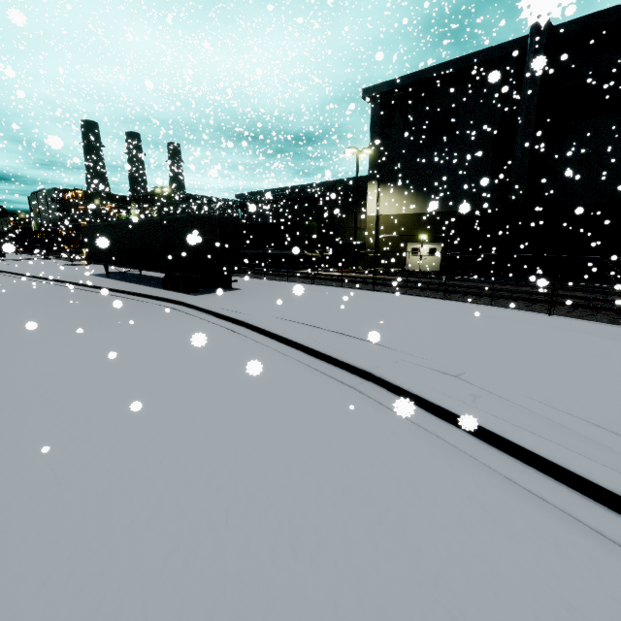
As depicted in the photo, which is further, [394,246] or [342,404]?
[394,246]

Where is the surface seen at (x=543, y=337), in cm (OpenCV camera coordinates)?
(601, 69, 800)

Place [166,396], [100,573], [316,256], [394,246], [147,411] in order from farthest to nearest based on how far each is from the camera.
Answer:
[394,246]
[316,256]
[166,396]
[147,411]
[100,573]

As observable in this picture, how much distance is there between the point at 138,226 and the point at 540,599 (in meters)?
19.7

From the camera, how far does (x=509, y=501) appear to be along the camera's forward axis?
10.6 ft

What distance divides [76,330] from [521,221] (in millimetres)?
27103

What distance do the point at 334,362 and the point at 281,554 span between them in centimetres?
421

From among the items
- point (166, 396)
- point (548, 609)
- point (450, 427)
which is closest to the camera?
point (548, 609)

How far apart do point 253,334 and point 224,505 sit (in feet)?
19.6

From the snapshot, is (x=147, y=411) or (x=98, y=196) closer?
(x=147, y=411)

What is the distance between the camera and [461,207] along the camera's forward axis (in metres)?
5.44

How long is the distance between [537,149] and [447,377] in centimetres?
2434

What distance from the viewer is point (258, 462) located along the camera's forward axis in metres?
3.82

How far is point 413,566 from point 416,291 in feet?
46.4

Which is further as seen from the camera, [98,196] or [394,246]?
[98,196]

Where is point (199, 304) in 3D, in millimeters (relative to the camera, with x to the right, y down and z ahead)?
(-4389, -249, 12266)

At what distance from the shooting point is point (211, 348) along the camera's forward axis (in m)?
7.95

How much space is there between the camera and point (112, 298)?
50.2ft

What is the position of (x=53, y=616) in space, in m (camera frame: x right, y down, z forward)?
(-1.85, 2.21, 2.24)

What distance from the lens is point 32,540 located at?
2.83 m

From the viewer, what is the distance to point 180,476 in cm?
359

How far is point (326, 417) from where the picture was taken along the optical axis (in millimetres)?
4797

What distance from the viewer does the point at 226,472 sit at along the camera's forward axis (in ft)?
12.0
